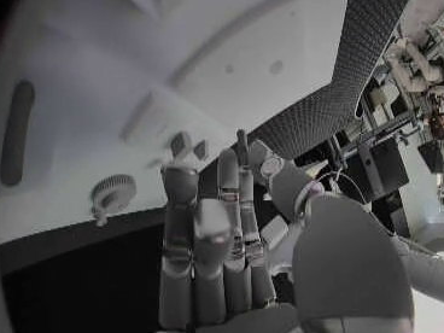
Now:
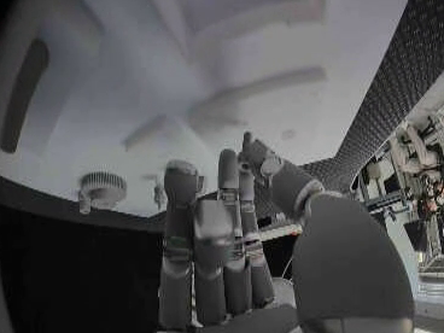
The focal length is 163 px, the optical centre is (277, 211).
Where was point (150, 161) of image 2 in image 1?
[149, 143]
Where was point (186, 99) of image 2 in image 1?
[168, 65]
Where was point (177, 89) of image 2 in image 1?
[158, 59]
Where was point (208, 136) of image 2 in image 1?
[197, 96]
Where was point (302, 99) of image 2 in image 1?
[281, 26]
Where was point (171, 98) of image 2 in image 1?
[154, 70]
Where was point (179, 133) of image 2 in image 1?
[169, 103]
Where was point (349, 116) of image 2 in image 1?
[335, 32]
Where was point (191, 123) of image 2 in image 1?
[179, 88]
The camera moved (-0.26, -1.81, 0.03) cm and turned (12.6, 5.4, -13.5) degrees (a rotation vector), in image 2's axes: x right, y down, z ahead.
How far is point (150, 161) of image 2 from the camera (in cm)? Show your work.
Match in image 1: (149, 143)
Lens distortion: too large to triangulate
Depth by eye ≈ 13.7 cm
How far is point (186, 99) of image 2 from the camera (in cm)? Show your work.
Match in image 1: (168, 65)
Lens distortion: too large to triangulate
Depth by eye ≈ 9.5 cm
